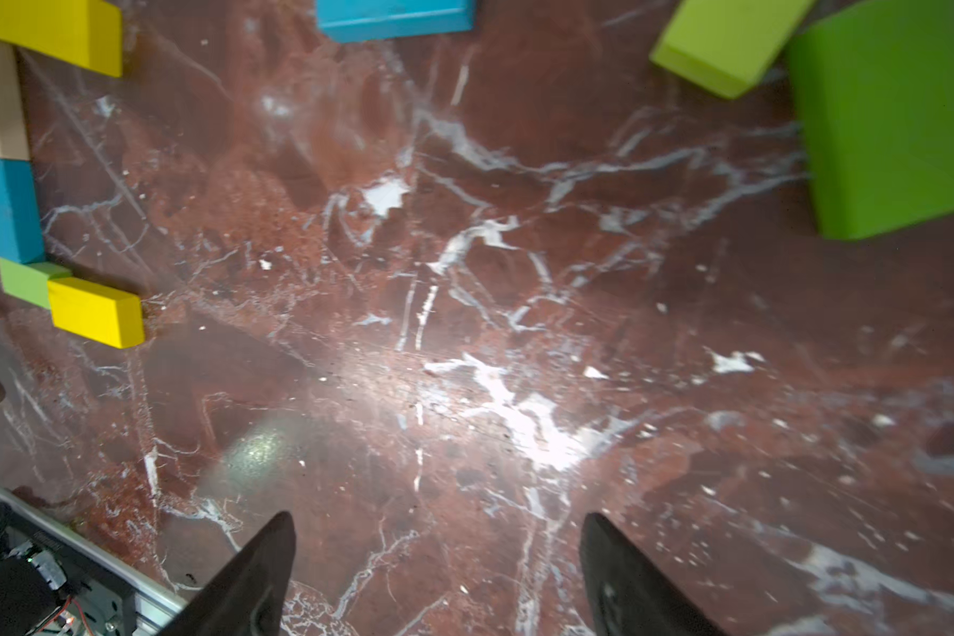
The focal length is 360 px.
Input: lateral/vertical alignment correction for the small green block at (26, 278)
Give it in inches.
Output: 10.7 left; 0.2 up
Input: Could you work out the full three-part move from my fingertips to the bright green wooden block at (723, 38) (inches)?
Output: 3.3 right; 4.4 up; 2.7 forward
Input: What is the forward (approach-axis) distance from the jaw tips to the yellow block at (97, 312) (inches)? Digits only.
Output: 5.4
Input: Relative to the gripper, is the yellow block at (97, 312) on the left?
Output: Yes.
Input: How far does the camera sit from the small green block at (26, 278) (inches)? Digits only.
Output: 9.3
